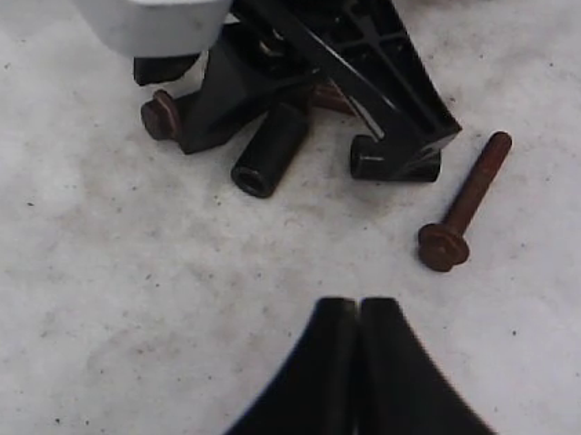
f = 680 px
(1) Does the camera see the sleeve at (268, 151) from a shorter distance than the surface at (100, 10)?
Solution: No
